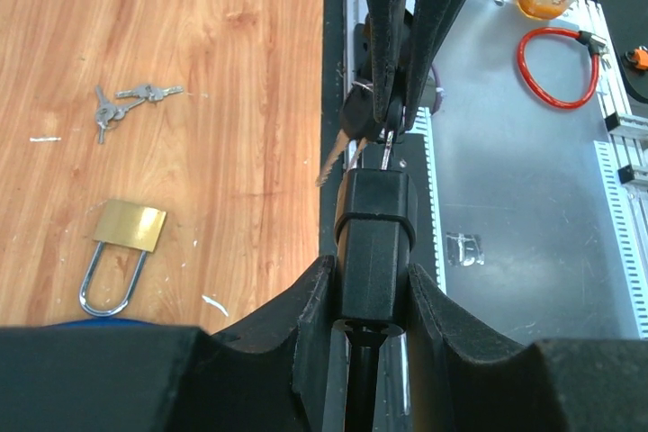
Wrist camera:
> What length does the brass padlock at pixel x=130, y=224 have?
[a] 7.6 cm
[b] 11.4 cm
b
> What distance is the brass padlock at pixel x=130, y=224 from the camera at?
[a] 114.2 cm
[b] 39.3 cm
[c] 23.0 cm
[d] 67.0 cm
b
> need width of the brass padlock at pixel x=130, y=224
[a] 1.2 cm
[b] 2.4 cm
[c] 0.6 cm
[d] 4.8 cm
d
